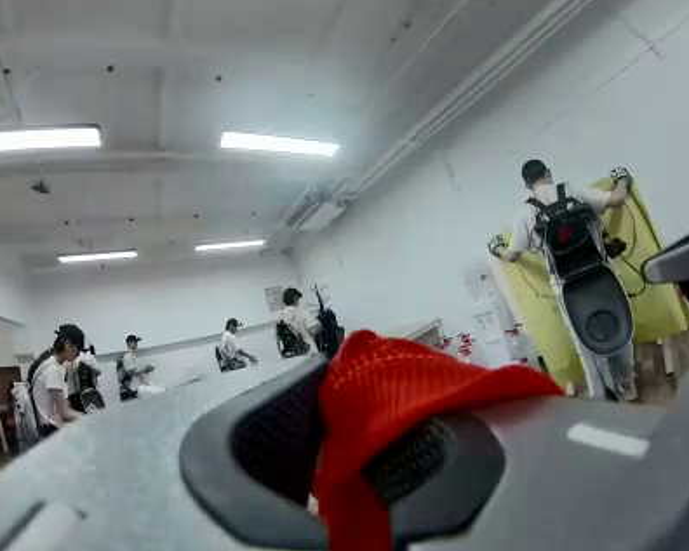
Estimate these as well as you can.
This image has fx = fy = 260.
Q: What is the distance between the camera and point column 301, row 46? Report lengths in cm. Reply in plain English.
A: Point column 301, row 46 has a depth from the camera of 202.3 cm.
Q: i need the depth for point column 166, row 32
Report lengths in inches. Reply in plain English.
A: Point column 166, row 32 is at a depth of 53.8 in.
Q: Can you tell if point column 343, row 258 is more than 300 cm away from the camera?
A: Yes
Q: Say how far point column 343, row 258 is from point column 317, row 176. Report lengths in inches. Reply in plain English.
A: Point column 317, row 176 lies at a distance from point column 343, row 258 of about 75.8 in.
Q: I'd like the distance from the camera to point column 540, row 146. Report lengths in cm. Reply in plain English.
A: Measured from the camera, point column 540, row 146 is 211.5 cm away.
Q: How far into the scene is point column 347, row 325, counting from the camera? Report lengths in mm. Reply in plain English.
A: Point column 347, row 325 sits 5302 mm from the camera.
